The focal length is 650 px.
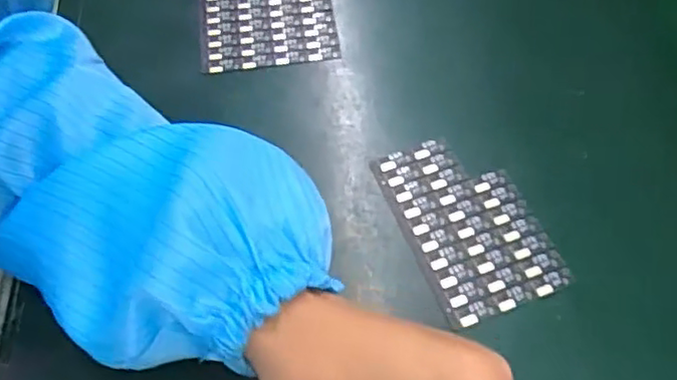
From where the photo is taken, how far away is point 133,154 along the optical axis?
250mm

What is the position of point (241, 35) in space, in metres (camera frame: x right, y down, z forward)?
(-0.060, -0.095, 0.394)

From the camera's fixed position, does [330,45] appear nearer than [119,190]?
No

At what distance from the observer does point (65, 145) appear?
258mm

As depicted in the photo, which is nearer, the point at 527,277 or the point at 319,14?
the point at 527,277

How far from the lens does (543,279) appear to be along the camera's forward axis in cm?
31.2

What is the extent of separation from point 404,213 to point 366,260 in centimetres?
3.3

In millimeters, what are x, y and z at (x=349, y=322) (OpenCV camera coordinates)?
(3, 45, 224)

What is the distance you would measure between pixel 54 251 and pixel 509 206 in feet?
0.70

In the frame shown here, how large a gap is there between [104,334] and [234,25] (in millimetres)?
228

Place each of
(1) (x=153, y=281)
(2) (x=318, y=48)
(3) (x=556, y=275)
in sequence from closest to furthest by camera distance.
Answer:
(1) (x=153, y=281) < (3) (x=556, y=275) < (2) (x=318, y=48)

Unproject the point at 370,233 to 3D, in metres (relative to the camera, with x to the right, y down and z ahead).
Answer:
(0.016, 0.022, 0.328)

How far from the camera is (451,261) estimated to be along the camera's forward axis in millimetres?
318

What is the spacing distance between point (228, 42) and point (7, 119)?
0.515 ft

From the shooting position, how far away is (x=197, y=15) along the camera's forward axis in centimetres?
40.2

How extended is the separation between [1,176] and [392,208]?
0.18 meters

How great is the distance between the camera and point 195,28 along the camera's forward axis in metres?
0.40

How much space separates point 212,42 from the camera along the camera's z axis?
1.281ft

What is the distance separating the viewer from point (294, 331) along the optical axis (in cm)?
21.7

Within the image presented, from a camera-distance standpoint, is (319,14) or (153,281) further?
(319,14)

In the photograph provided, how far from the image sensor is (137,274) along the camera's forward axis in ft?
0.71

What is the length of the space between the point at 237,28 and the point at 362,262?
0.567 ft

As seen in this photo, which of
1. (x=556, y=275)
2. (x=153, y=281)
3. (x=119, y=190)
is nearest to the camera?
(x=153, y=281)
